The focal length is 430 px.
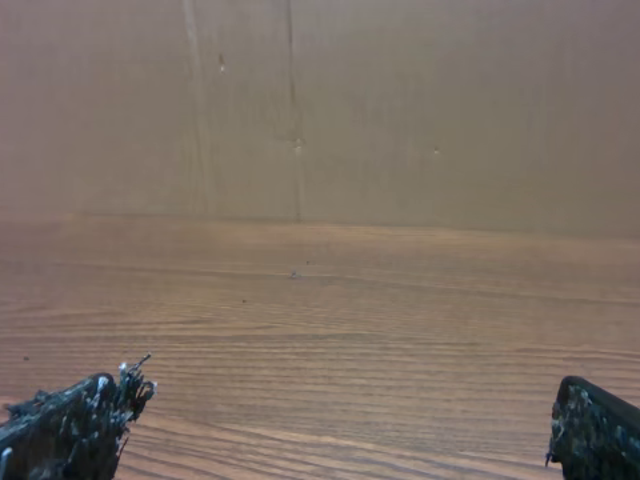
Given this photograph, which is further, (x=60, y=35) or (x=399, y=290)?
(x=60, y=35)

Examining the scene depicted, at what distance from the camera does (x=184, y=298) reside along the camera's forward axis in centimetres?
48.2

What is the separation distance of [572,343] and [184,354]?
0.35 m

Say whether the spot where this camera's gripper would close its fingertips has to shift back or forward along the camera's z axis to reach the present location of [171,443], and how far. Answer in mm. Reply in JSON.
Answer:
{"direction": "forward", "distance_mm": 216}

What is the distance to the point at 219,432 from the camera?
1.041ft

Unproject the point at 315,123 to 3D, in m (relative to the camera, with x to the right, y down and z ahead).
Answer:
(-0.006, -0.161, 0.598)

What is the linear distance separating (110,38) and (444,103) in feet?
1.54

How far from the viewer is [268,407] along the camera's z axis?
33.5 centimetres

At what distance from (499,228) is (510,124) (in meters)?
0.14

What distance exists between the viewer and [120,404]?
93 mm

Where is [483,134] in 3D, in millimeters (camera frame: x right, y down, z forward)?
(214, -139, 554)

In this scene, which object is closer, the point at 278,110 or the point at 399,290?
the point at 399,290

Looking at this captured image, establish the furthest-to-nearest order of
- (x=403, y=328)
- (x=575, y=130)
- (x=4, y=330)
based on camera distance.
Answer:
(x=575, y=130)
(x=4, y=330)
(x=403, y=328)

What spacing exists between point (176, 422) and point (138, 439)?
0.089 feet

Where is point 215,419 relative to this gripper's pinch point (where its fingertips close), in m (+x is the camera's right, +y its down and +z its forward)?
(-0.083, 0.099, 0.233)

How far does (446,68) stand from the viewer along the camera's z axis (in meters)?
0.54

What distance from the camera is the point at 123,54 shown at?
24.40 inches

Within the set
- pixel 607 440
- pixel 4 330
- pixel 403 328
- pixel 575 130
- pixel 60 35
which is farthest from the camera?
pixel 60 35

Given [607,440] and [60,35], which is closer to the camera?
[607,440]

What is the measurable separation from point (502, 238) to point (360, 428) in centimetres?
37.1

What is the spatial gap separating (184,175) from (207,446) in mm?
457

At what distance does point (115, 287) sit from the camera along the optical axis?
1.679 feet

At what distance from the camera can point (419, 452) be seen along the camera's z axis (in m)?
0.29

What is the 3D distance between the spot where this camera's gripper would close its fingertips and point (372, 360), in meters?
0.29

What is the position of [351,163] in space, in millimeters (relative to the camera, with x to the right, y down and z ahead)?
(45, -108, 609)

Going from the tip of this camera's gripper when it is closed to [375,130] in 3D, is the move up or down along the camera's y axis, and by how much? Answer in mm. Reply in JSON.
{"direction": "up", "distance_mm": 184}

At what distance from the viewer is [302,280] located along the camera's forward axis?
50.1 cm
